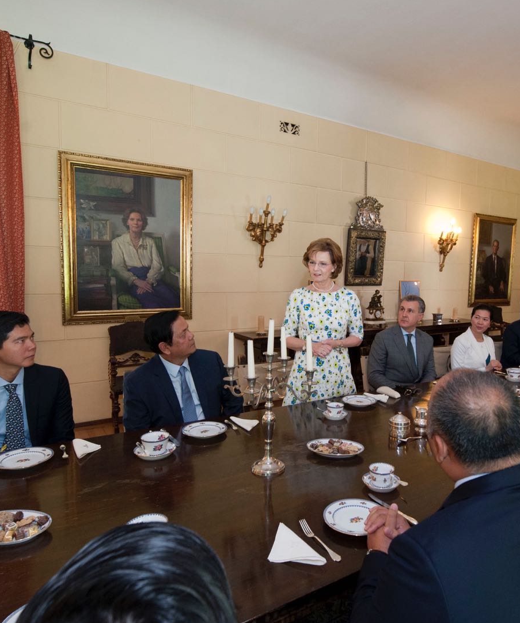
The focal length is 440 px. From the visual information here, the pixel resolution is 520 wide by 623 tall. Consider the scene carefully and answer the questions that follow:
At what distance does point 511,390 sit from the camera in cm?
120

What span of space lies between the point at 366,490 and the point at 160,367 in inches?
54.2

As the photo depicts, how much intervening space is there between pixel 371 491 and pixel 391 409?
3.53 feet

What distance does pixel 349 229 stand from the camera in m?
6.25

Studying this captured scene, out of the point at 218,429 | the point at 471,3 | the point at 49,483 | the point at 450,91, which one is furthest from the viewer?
the point at 450,91

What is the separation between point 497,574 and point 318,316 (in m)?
2.49

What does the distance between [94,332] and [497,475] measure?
428 cm

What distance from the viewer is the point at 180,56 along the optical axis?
4.85 m

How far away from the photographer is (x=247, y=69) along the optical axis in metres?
5.29

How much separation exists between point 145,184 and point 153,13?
5.76 feet

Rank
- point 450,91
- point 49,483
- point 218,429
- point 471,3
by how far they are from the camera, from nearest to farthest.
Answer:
1. point 49,483
2. point 218,429
3. point 471,3
4. point 450,91

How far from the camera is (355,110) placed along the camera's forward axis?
20.5 ft

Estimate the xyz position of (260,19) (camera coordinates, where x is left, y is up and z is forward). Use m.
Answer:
(-0.01, 3.19, 4.78)

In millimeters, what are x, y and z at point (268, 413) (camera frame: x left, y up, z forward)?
(-35, -431, 1877)

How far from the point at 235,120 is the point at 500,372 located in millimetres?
3978

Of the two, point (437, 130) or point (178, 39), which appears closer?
point (178, 39)

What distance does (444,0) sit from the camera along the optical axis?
4420 mm

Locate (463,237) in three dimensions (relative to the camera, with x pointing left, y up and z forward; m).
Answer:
(-3.60, 1.31, 7.75)

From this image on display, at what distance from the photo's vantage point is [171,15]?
4.67 m

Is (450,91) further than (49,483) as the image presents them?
Yes

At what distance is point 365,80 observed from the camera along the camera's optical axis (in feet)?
20.3

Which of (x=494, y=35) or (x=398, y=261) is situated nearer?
(x=494, y=35)

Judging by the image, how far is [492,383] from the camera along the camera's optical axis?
1.18 m
